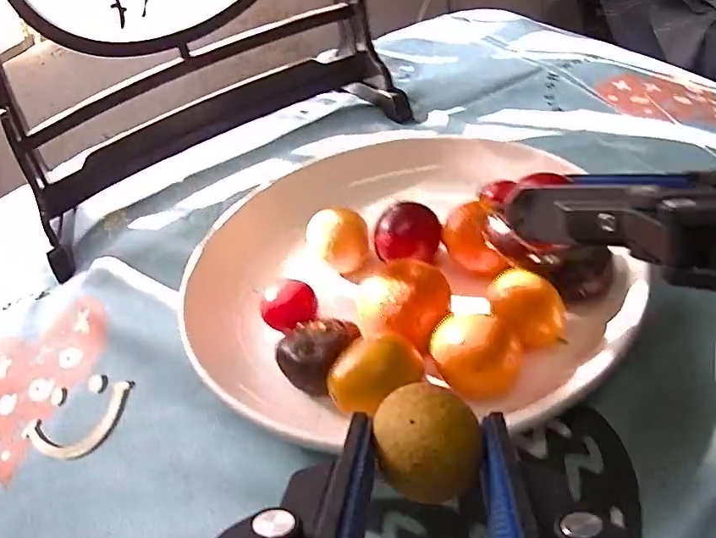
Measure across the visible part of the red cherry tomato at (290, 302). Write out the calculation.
Real size ≈ 3.0 cm
Endpoints: (261, 317), (313, 291)
Size in pixels = √((313 − 261)² + (317 − 291)²) = 58 px
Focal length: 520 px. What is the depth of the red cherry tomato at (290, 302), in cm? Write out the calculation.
Distance from the camera = focal length × real size ÷ size in pixels = 520 × 3.0 ÷ 58 = 26.9 cm
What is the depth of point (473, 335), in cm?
21.4
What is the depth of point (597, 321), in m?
0.250
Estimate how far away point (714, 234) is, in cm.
9.4
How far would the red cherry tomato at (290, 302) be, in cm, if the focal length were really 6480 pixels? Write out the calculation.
Distance from the camera = focal length × real size ÷ size in pixels = 6480 × 3.0 ÷ 58 = 335.2 cm
